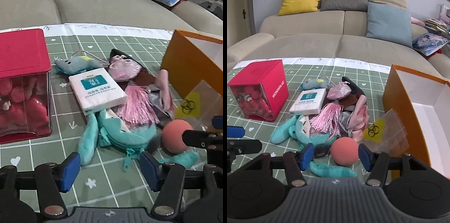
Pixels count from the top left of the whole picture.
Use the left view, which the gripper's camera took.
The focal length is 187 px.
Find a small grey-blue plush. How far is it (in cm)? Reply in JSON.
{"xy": [76, 64], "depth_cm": 34.5}
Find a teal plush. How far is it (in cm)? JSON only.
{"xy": [116, 132], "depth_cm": 25.3}
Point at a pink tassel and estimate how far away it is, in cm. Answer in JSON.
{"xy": [136, 104], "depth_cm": 29.6}
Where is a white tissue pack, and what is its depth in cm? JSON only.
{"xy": [96, 92], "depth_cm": 28.6}
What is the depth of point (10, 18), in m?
0.564
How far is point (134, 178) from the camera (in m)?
0.242
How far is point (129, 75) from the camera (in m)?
0.335
